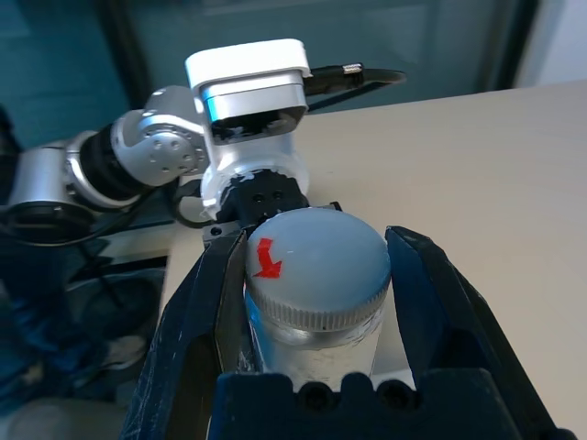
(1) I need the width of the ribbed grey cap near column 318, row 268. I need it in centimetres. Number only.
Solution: 5
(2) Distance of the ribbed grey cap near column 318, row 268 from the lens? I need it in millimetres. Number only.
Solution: 119
